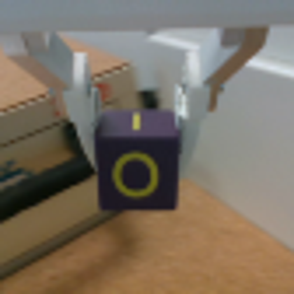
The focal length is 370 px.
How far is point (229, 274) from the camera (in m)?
0.38
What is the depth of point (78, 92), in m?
0.15
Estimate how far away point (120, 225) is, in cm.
45.6
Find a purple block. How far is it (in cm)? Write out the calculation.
Pixel: (141, 166)
Opposite edges: (99, 159), (176, 159)
Size in pixels = 176 - 99 = 77 px
Real size ~ 3.6 cm
Distance = focal length * real size / size in pixels = 370 * 3.6 / 77 = 17.3 cm
